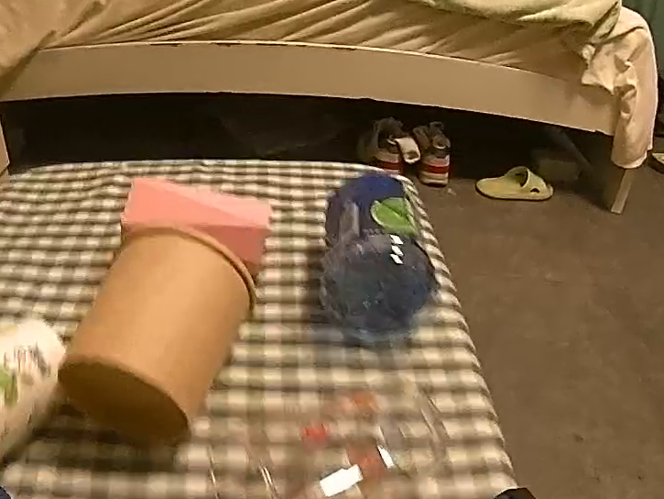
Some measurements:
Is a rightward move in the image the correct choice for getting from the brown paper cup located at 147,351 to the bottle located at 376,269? yes
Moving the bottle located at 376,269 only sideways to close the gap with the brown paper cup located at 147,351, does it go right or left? left
